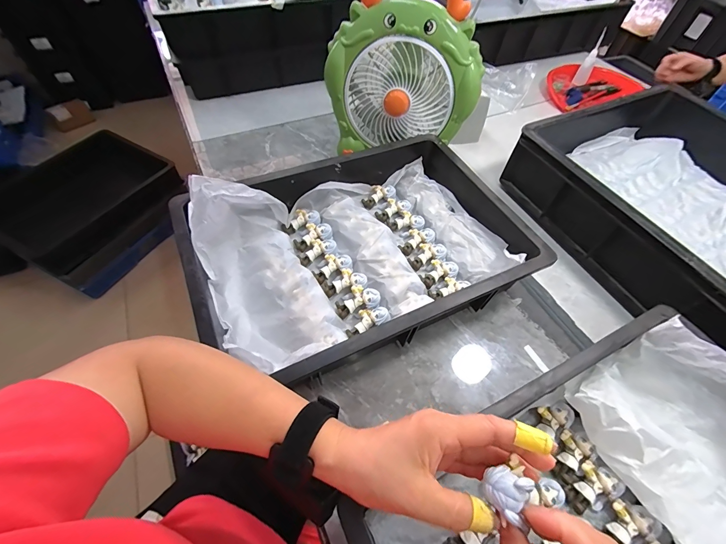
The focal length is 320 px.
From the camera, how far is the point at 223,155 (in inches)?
27.19

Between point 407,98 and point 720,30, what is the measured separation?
2.084 m

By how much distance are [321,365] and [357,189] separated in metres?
0.325

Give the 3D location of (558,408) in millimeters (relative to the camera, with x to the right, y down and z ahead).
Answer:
(228, 160, 379)

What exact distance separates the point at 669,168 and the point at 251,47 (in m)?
0.921

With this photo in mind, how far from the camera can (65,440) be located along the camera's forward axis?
205 millimetres

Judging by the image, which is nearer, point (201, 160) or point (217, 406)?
point (217, 406)

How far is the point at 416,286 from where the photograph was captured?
17.99 inches

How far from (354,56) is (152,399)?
20.35 inches

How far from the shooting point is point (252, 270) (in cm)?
46.4

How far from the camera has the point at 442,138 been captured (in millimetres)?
563

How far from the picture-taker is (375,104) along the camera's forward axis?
0.553m

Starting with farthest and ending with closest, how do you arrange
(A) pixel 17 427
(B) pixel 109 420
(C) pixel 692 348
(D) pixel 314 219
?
1. (D) pixel 314 219
2. (C) pixel 692 348
3. (B) pixel 109 420
4. (A) pixel 17 427

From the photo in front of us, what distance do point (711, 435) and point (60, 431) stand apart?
604 mm

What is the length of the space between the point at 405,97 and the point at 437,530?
574mm

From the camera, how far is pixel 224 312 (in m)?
0.411

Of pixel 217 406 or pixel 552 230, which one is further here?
pixel 552 230

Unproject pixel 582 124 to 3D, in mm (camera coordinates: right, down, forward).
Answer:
(394, -265, 581)

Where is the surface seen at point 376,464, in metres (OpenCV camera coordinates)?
(0.009, 0.128, 0.216)

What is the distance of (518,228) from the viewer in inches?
18.15

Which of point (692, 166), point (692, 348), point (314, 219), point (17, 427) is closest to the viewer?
point (17, 427)

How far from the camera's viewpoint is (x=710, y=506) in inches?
12.84

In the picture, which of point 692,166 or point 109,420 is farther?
point 692,166
